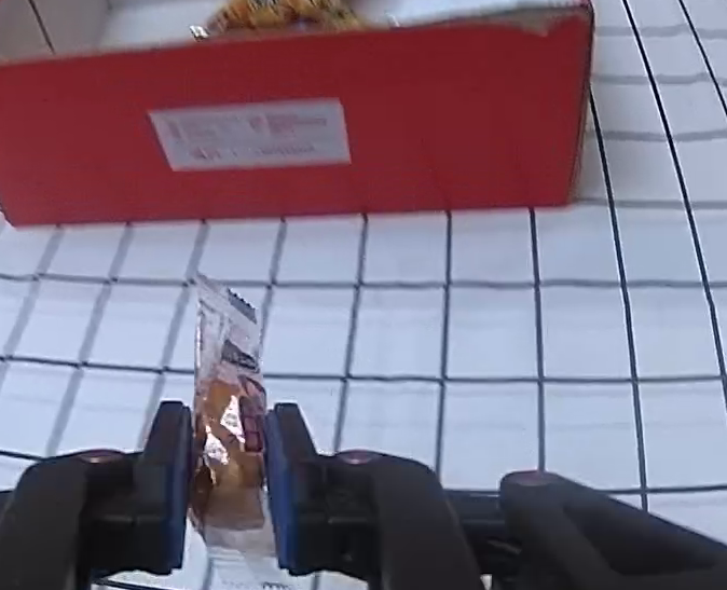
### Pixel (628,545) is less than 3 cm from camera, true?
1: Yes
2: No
2: No

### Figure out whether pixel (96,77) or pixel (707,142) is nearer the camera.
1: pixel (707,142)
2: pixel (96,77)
2: pixel (96,77)

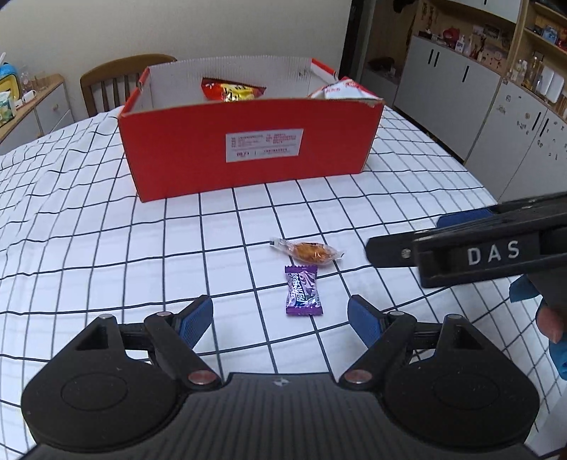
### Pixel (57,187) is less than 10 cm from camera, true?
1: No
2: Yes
1: No

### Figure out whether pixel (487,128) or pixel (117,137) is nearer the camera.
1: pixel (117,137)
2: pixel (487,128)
1: pixel (117,137)

